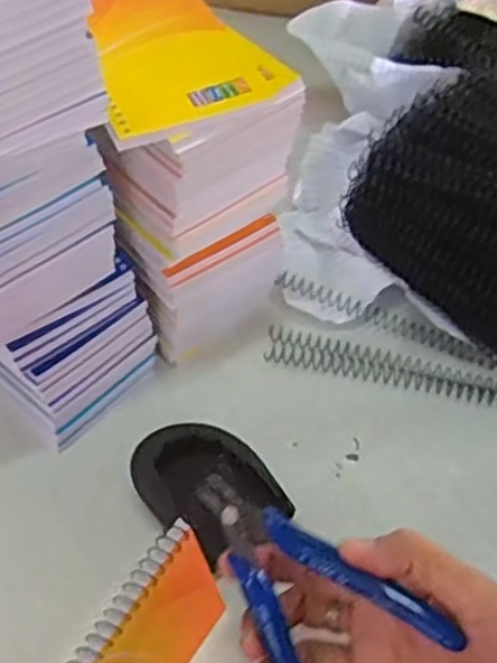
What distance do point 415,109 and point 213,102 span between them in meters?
0.180

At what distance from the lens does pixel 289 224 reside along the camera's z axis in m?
0.581

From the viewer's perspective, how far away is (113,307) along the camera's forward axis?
469 mm

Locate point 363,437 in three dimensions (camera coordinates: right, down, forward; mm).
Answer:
(69, 65, 483)

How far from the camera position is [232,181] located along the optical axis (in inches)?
16.92

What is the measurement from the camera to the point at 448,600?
0.310m

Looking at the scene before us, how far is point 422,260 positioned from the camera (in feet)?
1.651

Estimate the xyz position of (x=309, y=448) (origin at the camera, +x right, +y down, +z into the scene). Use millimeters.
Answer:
(37, 71, 481)

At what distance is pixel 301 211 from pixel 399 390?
163 mm

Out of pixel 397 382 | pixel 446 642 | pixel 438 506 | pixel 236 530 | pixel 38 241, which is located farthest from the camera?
pixel 397 382

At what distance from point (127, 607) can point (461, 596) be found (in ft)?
0.465

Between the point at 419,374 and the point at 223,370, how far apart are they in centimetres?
12.4

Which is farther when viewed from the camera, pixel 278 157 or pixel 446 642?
pixel 278 157

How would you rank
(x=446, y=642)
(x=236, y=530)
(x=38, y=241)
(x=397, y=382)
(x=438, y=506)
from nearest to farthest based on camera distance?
(x=446, y=642) < (x=236, y=530) < (x=38, y=241) < (x=438, y=506) < (x=397, y=382)

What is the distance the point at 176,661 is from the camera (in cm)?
39.1

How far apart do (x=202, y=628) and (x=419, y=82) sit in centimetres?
37.8

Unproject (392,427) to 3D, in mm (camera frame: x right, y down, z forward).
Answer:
(87, 59, 484)

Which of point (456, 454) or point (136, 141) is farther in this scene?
point (456, 454)

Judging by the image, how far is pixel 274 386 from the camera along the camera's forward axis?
0.504 metres

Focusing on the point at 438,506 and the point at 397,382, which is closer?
the point at 438,506

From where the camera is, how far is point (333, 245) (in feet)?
1.861

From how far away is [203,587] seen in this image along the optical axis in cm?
39.9
